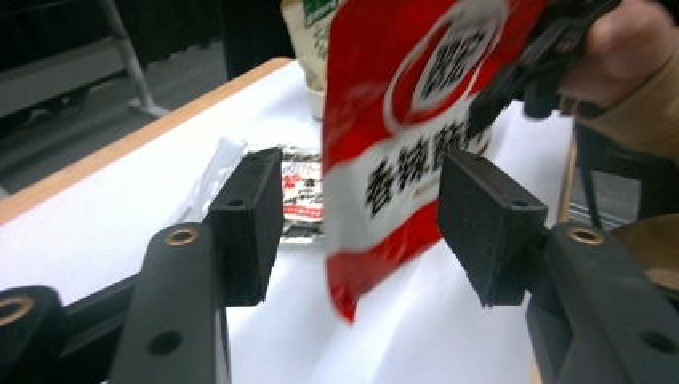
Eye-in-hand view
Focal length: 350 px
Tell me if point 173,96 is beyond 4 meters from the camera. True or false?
False
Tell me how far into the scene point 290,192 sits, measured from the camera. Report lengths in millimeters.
Approx. 377 millimeters
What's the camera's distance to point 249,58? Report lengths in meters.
Approx. 1.547 meters
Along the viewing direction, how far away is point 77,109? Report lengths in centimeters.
Approx. 187.8 centimeters
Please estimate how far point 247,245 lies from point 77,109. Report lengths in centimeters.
Approx. 232.9 centimeters
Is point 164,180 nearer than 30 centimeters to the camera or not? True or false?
False
